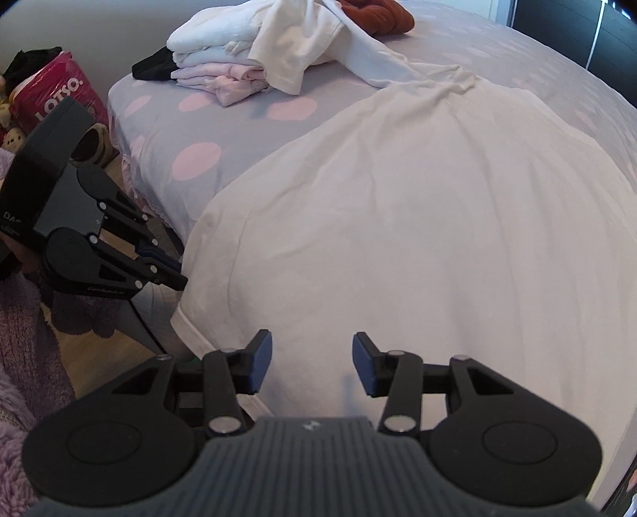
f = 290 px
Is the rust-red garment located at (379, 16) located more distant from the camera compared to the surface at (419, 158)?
Yes.
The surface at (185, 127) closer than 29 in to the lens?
Yes.
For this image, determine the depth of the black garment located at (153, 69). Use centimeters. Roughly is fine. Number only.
52
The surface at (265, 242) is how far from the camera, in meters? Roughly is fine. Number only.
0.25
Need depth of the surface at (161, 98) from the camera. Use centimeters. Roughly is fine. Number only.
47
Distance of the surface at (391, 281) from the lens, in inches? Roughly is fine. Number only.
9
